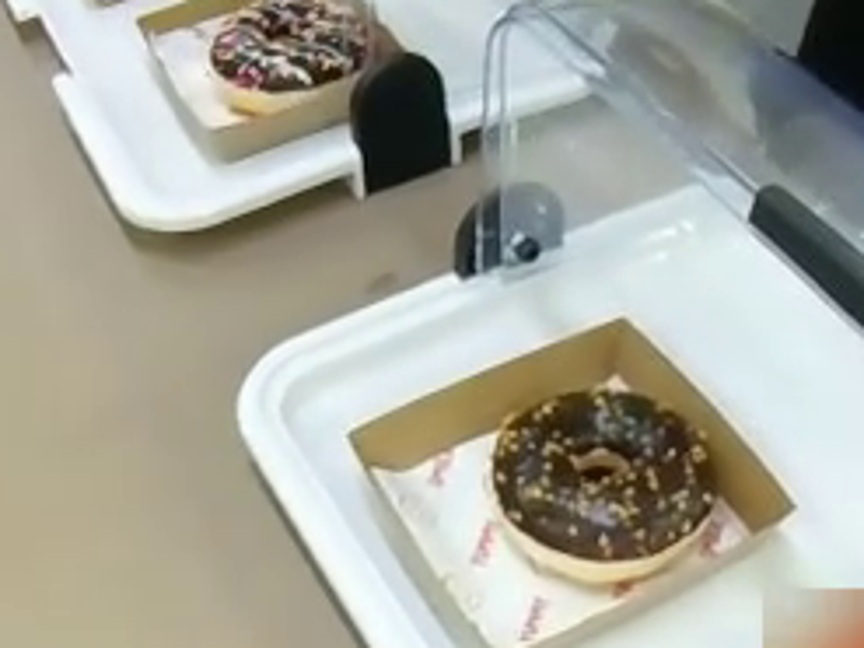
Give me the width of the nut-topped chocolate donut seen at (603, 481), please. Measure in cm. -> 9.0 cm, roughly.
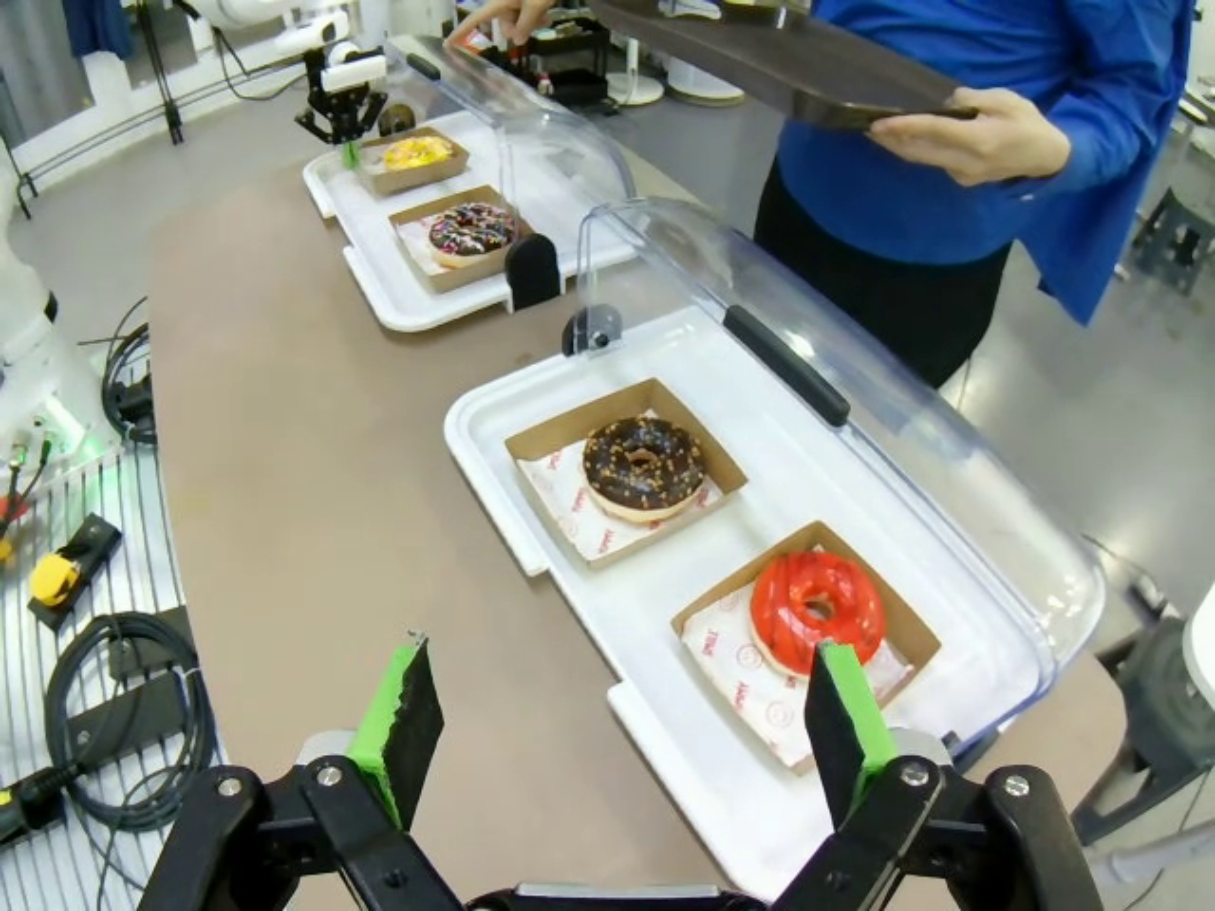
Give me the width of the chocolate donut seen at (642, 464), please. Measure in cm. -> 9.1 cm, roughly.
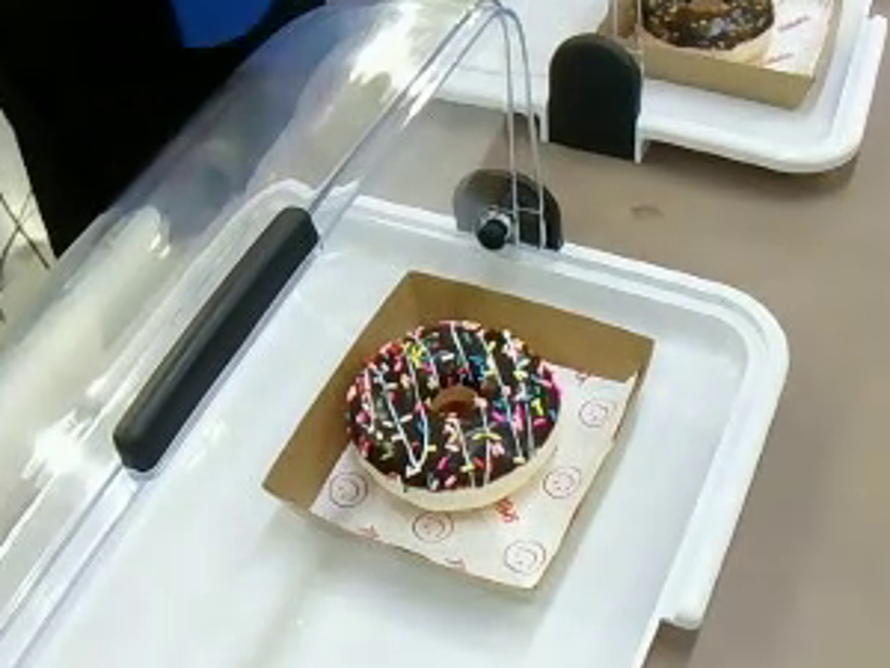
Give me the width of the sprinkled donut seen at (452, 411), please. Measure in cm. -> 9.2 cm, roughly.
